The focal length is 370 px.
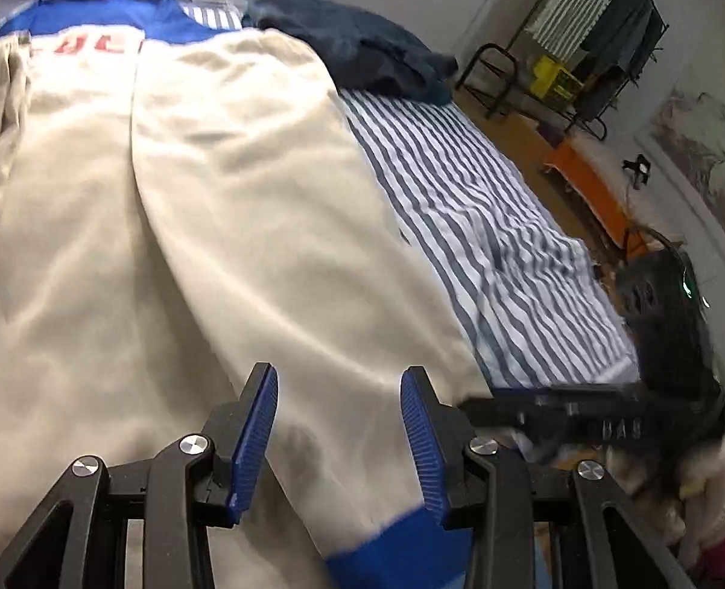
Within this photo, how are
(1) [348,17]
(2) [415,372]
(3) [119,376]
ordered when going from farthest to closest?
1. (1) [348,17]
2. (3) [119,376]
3. (2) [415,372]

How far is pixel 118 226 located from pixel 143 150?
7.3 centimetres

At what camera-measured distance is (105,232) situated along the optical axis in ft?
0.640

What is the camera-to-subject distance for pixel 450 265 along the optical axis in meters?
0.309

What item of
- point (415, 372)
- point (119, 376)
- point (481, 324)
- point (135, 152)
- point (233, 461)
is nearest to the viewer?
point (233, 461)

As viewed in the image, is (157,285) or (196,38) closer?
(157,285)

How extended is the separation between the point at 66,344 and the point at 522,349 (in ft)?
1.102

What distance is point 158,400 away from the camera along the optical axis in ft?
0.533

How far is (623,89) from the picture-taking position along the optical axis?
8.162ft

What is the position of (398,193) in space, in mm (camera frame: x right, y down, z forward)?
(36, -97, 349)

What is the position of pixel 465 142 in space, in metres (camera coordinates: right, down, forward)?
(0.154, -0.221, 0.501)

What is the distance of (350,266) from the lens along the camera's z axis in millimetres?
228

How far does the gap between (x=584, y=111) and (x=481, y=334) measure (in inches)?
113.80

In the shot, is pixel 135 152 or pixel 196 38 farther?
pixel 196 38

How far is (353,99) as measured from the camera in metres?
0.422

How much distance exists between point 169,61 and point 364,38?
267mm

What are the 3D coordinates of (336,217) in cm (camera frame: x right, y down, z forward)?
(-1.7, -5.0, 24.0)

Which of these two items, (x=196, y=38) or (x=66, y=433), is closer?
(x=66, y=433)

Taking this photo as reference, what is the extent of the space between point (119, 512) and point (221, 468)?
0.030 metres

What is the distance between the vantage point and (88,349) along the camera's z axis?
157mm

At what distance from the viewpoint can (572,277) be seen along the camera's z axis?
404mm

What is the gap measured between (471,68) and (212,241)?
7.462 feet

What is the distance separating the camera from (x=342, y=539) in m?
0.145
